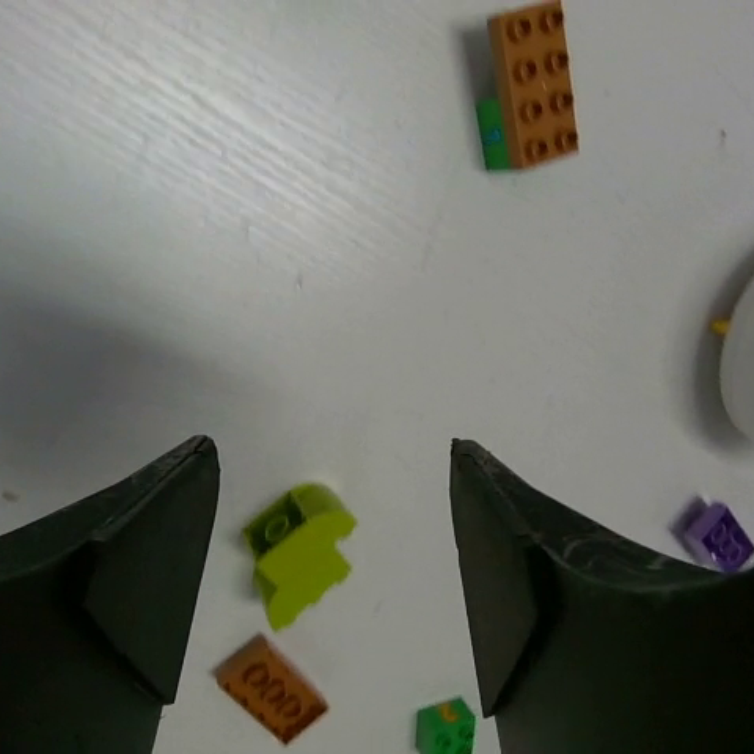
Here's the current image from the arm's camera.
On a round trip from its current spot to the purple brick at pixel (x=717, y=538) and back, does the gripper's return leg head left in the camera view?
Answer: yes
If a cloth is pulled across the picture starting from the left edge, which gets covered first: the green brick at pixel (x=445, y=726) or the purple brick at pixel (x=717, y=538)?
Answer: the green brick
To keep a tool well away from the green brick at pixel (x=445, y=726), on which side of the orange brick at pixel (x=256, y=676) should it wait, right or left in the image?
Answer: left
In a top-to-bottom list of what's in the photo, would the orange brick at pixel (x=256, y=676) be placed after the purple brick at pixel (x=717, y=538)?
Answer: yes
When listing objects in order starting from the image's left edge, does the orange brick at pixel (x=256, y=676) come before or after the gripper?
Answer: before
